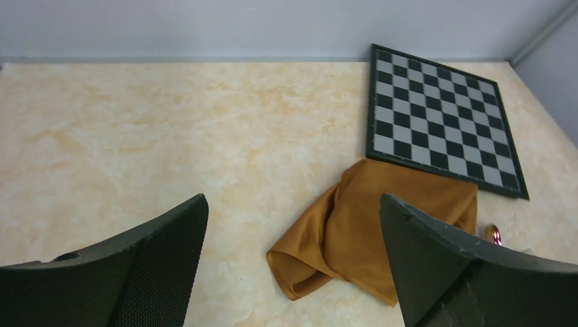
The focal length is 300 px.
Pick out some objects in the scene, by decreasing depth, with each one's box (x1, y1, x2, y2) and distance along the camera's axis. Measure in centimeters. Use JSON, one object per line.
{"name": "black and white checkerboard", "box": [366, 45, 529, 199], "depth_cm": 58.4}
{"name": "brown cloth", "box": [267, 159, 477, 306], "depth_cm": 40.5}

